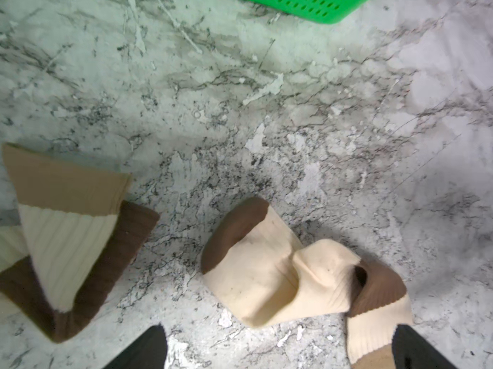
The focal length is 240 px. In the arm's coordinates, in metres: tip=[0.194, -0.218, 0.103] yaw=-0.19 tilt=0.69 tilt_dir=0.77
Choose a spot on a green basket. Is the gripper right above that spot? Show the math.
Green basket: at (323, 3)
Going straight down, the gripper lands at: (227, 288)
Error right in the image ≈ 0.070 m
Error up in the image ≈ 0.207 m
Image right, in the arm's axes = (cos(yaw), sin(yaw)) = (cos(-0.19), sin(-0.19)) = (0.982, -0.189)
Image up, in the arm's axes = (-sin(yaw), cos(yaw)) = (0.189, 0.982)
Move = error right × image right + error up × image up = 0.070 × (0.982, -0.189) + 0.207 × (0.189, 0.982) = (0.108, 0.190) m
Target = tip + move = (0.194, -0.218) + (0.108, 0.190) = (0.302, -0.028) m
Distance to move = √(0.108² + 0.190²) = 0.219 m
Lined up (within 0.02 m)? 0.219 ≥ 0.02, so no
